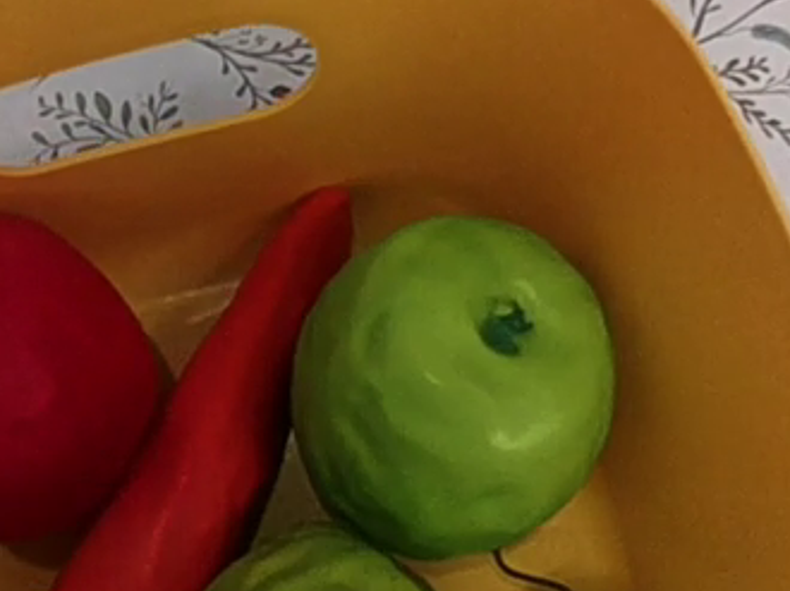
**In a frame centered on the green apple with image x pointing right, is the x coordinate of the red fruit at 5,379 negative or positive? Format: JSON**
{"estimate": "negative"}

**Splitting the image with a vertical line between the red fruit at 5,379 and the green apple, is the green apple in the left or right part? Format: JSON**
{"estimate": "right"}

